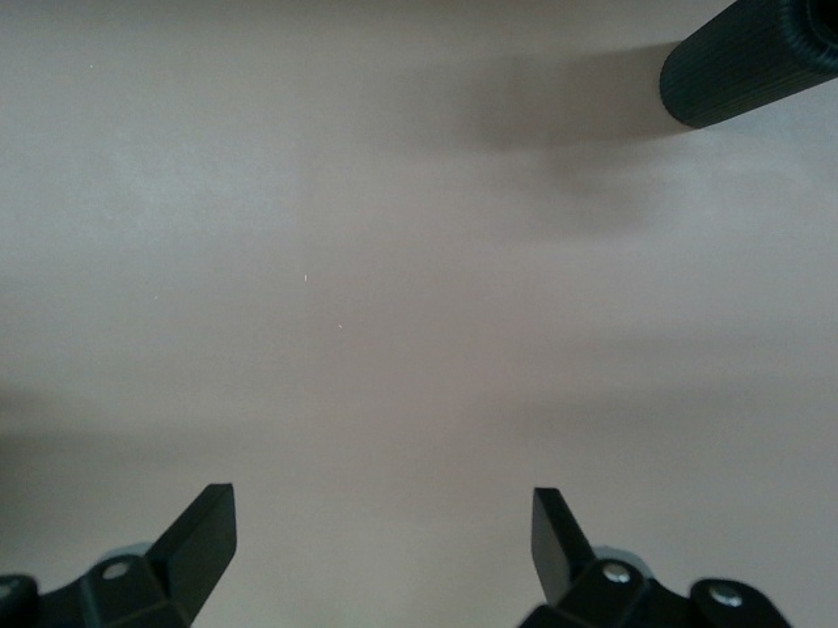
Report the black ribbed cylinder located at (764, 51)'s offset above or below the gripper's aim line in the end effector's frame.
up by 0.235 m
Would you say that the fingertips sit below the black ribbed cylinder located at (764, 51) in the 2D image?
yes
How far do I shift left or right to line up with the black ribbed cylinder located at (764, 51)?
right by 0.274 m
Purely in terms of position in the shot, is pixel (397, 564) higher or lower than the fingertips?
lower
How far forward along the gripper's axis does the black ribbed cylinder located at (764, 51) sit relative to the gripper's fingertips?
approximately 0.245 m
